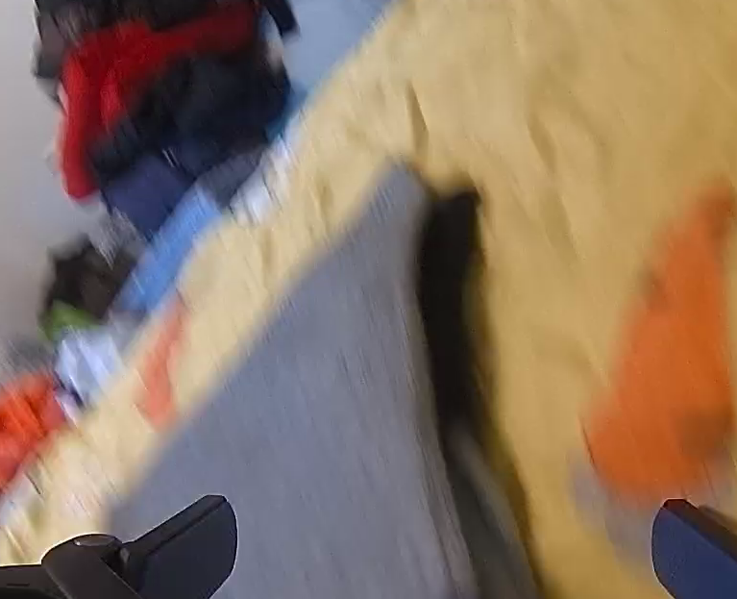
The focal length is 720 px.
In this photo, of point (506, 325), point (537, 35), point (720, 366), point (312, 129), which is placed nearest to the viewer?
point (720, 366)

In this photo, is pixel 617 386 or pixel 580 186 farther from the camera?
pixel 580 186

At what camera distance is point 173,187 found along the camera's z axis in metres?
1.602

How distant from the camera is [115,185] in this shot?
171.9 cm

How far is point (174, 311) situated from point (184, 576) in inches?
20.55

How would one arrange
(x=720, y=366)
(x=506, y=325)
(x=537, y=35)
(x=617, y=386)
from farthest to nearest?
(x=537, y=35)
(x=506, y=325)
(x=617, y=386)
(x=720, y=366)

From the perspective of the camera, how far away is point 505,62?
0.298 metres

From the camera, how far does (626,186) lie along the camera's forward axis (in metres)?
0.189

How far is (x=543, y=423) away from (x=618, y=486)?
0.034 meters

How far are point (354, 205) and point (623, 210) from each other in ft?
0.681

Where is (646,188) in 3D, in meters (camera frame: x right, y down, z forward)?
(0.074, -0.031, 0.181)

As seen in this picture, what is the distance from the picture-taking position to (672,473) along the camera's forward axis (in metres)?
0.130

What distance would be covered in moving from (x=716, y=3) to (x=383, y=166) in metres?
0.199

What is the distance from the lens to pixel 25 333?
270.7 cm

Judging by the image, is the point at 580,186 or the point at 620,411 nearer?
the point at 620,411

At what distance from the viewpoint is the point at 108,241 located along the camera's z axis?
5.931ft

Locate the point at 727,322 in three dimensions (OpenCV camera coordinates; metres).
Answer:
(0.074, 0.004, 0.134)

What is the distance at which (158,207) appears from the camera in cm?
163.3

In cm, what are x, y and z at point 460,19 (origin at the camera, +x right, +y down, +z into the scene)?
(4.8, -15.5, 37.2)

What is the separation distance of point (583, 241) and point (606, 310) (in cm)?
2.9

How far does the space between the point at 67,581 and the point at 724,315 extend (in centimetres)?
12.9

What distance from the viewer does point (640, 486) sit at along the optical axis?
0.447 ft

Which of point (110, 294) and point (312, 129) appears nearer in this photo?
point (312, 129)
